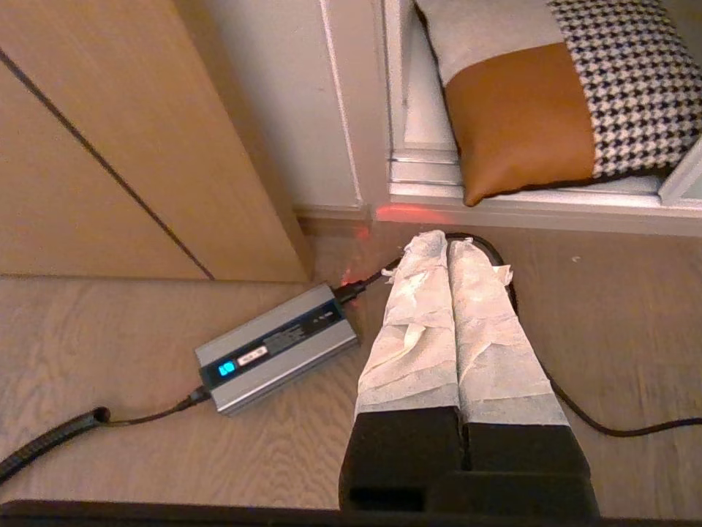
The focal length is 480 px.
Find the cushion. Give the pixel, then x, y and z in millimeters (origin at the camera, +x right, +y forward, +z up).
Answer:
(631, 81), at (417, 669, 271)

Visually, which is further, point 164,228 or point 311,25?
point 164,228

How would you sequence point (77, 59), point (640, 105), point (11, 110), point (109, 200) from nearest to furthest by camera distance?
point (77, 59) → point (11, 110) → point (109, 200) → point (640, 105)

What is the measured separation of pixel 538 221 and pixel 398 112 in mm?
302

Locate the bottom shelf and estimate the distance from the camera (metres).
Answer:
(422, 110), 0.848 metres

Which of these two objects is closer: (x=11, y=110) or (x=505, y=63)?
(x=11, y=110)

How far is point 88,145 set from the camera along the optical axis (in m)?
0.504

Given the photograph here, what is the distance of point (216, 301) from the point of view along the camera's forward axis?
32.20 inches

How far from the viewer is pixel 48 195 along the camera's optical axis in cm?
60.1

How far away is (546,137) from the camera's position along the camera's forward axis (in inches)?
25.88

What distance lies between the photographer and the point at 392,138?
767 millimetres

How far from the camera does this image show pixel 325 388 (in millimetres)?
733

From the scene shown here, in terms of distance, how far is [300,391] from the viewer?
2.410ft

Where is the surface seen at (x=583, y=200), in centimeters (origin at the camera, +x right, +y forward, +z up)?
(37.6, 73.7, 10.2)

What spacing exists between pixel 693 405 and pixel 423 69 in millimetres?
727

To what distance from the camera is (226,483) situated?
0.692 metres

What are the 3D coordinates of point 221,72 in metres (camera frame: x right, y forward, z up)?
(-0.112, 0.428, 0.167)

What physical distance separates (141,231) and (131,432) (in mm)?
309

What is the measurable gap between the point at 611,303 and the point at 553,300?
0.095m
